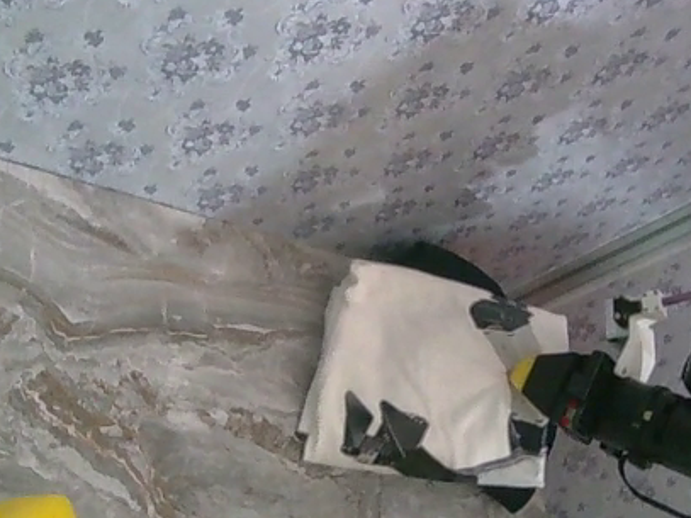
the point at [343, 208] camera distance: 0.677 m
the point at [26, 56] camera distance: 0.436 m
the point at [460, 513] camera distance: 0.713 m
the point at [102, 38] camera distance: 0.434 m
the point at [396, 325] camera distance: 0.645 m
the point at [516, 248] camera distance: 0.851 m
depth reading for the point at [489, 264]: 0.881 m
